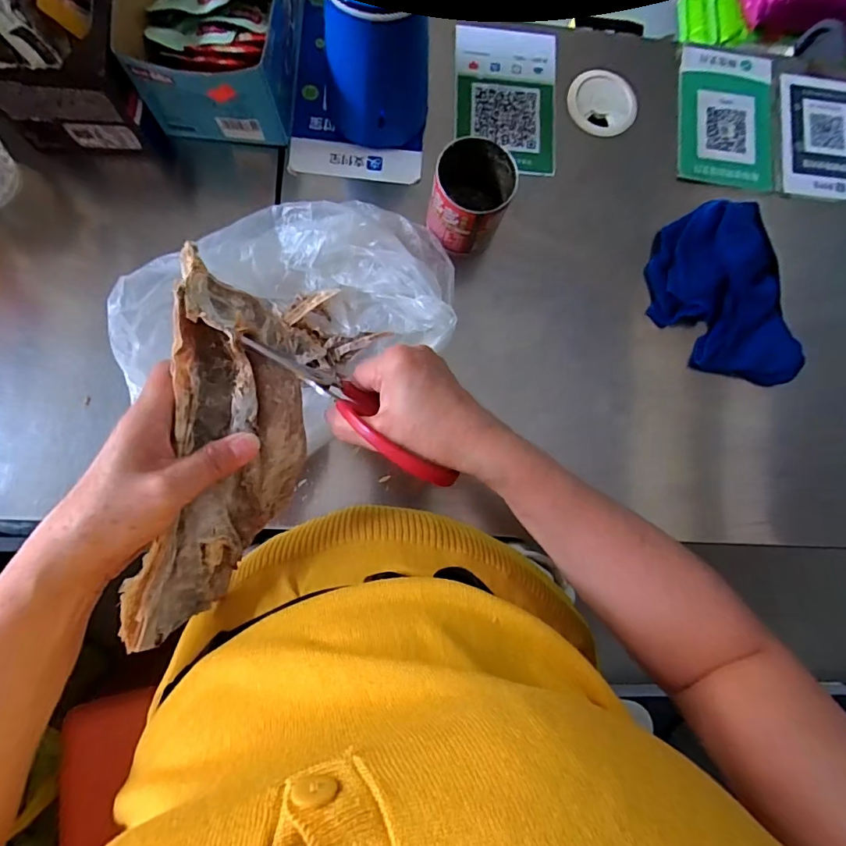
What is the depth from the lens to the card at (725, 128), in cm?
48.6
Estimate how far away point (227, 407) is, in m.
0.262
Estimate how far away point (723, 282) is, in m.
0.427
